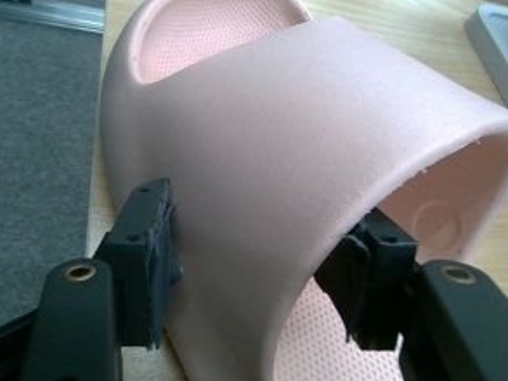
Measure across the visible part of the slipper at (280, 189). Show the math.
Physical span ≈ 11.6 cm
Endpoints: (190, 379), (356, 30)
Span in the image = sqrt((356 - 190)^2 + (379 - 30)^2) = 386 px
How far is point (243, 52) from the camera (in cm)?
11.0
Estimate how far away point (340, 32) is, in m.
0.109
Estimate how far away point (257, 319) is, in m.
0.084
